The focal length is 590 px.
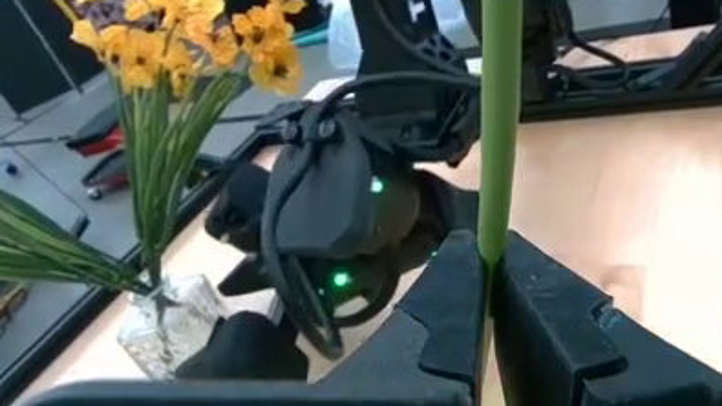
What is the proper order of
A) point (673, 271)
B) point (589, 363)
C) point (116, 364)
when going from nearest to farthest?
point (589, 363)
point (673, 271)
point (116, 364)

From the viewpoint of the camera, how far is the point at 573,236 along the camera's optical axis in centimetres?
43.8

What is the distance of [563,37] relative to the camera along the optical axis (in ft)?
1.84

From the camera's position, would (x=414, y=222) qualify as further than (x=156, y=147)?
No

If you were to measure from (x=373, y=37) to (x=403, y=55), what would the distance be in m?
0.02

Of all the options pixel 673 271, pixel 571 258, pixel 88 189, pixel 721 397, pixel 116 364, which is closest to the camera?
pixel 721 397

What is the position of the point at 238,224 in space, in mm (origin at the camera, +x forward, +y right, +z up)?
(352, -69, -12)

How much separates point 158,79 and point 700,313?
0.36 meters

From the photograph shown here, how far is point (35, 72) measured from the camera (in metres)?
5.00

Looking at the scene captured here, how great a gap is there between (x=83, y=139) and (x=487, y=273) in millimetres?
3324

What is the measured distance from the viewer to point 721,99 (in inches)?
19.43

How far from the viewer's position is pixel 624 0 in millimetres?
2840

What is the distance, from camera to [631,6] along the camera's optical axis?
2.75 m

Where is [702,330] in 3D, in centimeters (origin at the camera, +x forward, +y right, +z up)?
(32.9, 20.0, -7.5)

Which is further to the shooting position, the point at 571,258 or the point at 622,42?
the point at 622,42

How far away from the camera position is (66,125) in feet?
14.39

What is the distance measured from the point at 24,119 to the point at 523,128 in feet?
17.09

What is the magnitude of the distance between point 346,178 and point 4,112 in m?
5.69

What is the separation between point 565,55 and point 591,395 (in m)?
0.65

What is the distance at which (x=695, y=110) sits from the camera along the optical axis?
1.660 ft

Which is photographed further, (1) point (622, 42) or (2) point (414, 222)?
(1) point (622, 42)

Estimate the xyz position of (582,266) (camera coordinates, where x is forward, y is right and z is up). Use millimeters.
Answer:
(409, 158, -45)

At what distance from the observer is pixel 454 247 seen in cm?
9.8
